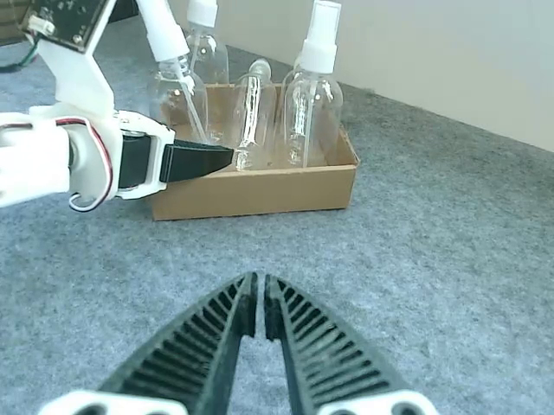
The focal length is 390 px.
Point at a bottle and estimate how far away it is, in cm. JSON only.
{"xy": [312, 110], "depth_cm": 28.4}
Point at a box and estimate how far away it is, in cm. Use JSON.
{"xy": [223, 194], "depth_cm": 28.1}
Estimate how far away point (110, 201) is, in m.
0.30
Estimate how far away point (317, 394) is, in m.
0.08
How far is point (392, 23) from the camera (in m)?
0.43
